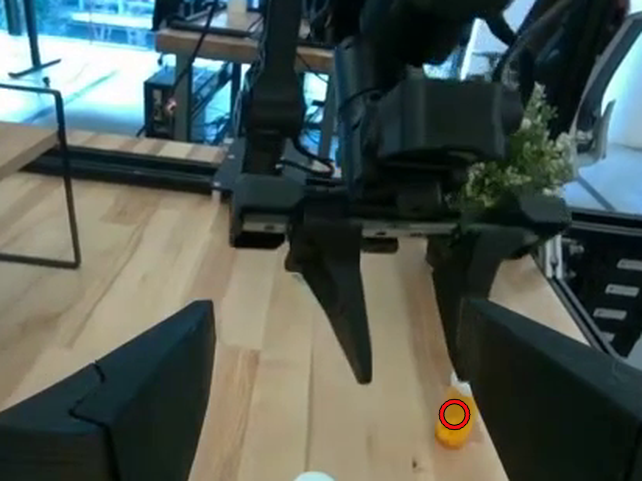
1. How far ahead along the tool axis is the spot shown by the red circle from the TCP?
about 0.202 meters
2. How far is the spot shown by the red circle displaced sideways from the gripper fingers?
right by 0.108 meters
